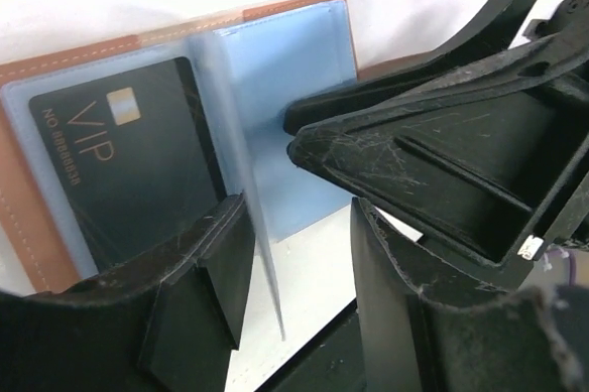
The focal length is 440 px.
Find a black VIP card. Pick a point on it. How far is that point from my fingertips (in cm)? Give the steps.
Where the fingertips would meet: pixel (300, 203), depth ~ 14.9 cm
Black VIP card: pixel (122, 127), depth ~ 14.7 cm
Ahead = object depth - fingertip depth = 14.7 - 14.9 = -0.2 cm
Right of the fingertips ~ -6.0 cm
Down from the fingertips ~ -2.6 cm
Straight-line distance = sqrt(ahead**2 + right**2 + down**2) = sqrt((-0.2)**2 + (-6.0)**2 + (-2.6)**2) = 6.5 cm
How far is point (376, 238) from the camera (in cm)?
10.0
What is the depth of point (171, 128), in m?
0.16
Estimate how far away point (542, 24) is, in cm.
19.1
